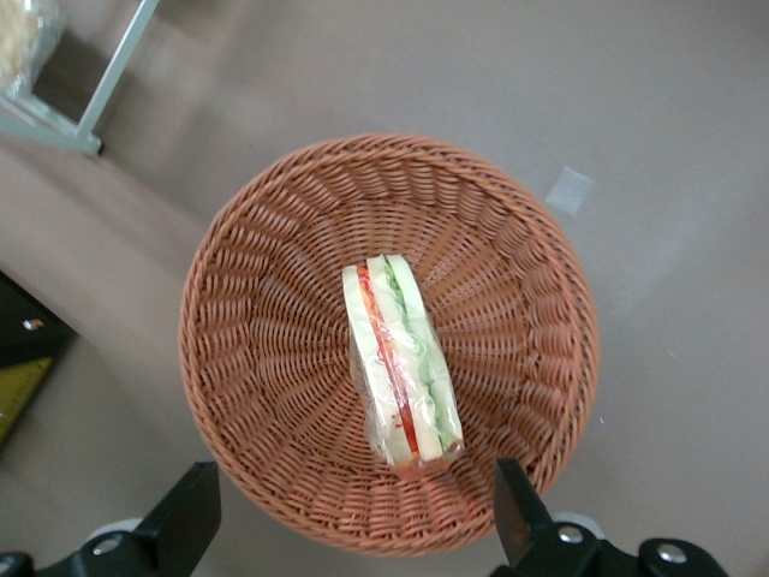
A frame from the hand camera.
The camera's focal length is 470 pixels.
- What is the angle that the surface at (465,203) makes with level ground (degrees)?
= 63
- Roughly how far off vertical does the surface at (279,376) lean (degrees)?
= 84
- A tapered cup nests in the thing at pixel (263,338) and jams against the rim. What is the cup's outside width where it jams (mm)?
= 274
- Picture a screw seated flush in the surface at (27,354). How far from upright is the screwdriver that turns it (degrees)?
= 89
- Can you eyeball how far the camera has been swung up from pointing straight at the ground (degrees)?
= 9
